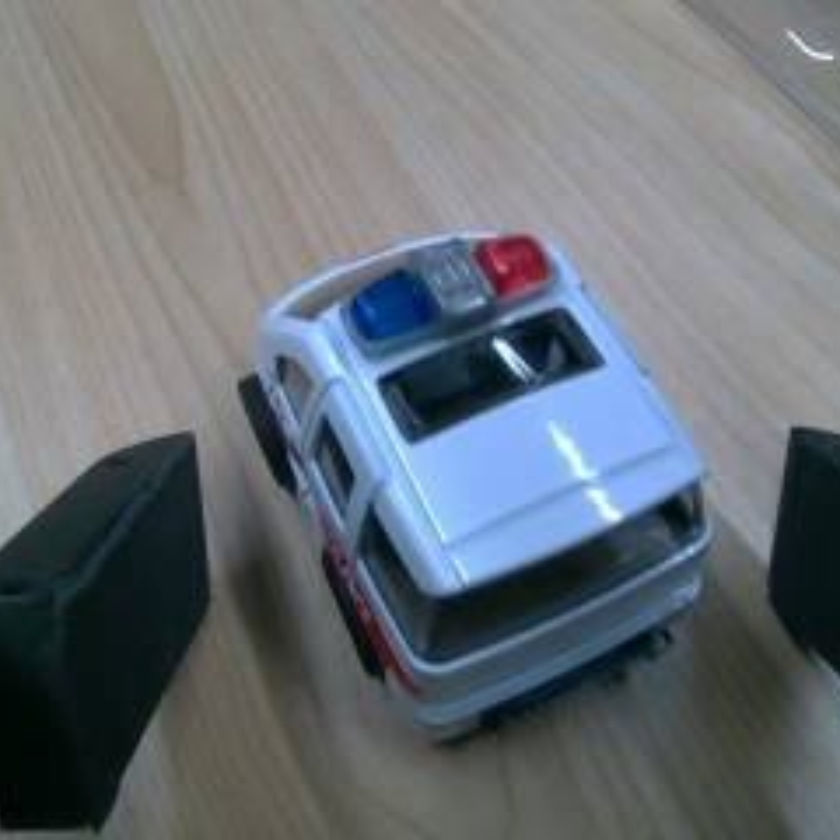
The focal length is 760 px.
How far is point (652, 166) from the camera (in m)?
0.14
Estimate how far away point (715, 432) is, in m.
0.12
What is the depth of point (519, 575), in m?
0.08
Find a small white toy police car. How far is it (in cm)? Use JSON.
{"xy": [481, 453], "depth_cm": 7.7}
